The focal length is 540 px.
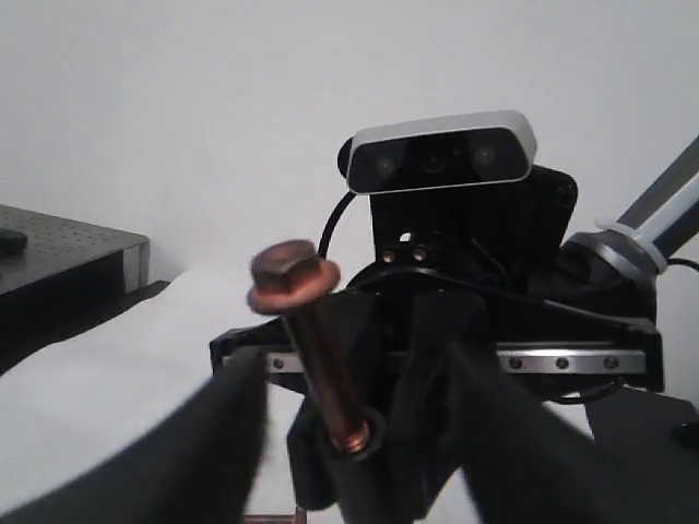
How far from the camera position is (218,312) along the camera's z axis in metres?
0.746

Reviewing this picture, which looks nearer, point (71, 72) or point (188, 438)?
point (188, 438)

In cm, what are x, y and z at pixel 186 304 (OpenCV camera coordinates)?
(-22.9, 9.1, 75.6)

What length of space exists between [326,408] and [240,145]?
2.314ft

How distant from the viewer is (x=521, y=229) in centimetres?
20.3

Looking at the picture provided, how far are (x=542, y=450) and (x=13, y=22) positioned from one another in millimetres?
967

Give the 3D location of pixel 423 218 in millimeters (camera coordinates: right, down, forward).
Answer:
(28, -8, 208)

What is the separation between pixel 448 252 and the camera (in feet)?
0.662

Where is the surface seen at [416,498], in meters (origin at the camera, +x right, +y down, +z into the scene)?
(0.015, 0.060, 0.126)

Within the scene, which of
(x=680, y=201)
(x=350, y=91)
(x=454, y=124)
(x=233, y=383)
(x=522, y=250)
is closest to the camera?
(x=233, y=383)

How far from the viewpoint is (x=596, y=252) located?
27.7 cm

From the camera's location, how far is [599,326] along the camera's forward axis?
164mm

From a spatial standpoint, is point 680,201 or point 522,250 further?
point 680,201

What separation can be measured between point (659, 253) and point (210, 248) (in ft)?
2.197

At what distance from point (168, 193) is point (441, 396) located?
2.496 feet

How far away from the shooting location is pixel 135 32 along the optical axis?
77.4 cm

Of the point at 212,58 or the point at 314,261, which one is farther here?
the point at 212,58

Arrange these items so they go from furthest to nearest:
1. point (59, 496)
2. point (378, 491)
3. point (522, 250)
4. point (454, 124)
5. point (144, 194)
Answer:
point (144, 194) > point (522, 250) > point (454, 124) > point (378, 491) > point (59, 496)

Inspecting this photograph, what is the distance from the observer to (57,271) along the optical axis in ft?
2.200

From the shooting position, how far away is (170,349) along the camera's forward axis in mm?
629

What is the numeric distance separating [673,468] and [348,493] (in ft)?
1.833

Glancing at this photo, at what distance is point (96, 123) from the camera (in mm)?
825
